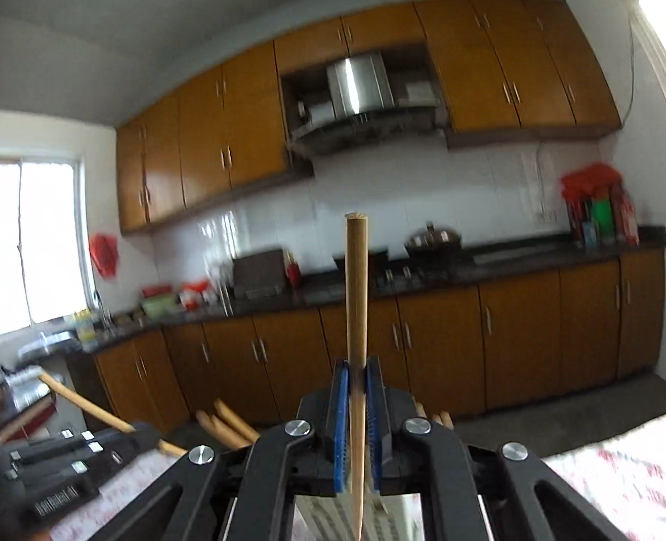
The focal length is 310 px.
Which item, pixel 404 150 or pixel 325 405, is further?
pixel 404 150

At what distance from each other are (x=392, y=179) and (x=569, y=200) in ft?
3.657

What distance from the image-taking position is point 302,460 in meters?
0.069

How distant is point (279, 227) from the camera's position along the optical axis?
2095 millimetres

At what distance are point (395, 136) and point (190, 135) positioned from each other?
4.378 feet

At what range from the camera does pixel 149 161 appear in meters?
1.938

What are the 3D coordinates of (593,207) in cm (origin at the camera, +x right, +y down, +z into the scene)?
(149.3, -39.5, 131.5)

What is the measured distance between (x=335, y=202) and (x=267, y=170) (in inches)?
19.54

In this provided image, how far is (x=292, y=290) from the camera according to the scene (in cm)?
188.7

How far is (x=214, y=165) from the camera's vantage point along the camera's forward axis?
1.774 meters

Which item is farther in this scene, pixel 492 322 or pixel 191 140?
pixel 191 140

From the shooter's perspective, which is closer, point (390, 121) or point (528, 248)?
point (390, 121)

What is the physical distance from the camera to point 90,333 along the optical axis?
163.6 cm

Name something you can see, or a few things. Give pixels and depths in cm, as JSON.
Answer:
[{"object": "pale green perforated utensil holder", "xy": [387, 521], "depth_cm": 24.3}]

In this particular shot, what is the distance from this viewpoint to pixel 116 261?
2.014 m

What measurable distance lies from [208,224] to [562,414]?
2.603 m

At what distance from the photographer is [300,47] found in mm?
1539

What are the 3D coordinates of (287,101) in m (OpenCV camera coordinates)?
(-0.288, -1.012, 1.667)
